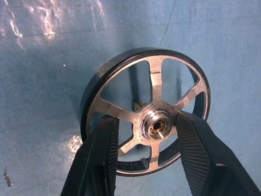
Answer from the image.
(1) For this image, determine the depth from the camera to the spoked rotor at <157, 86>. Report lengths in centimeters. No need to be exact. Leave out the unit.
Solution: 9
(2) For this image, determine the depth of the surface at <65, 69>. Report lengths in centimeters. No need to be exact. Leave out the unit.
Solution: 10
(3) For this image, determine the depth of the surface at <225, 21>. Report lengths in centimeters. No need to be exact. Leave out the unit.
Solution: 15
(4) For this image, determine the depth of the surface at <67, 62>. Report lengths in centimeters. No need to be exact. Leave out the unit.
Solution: 10
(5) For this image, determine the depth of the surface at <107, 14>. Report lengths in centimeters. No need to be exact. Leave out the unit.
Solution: 10
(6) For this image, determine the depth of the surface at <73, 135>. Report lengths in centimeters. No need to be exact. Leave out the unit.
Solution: 11
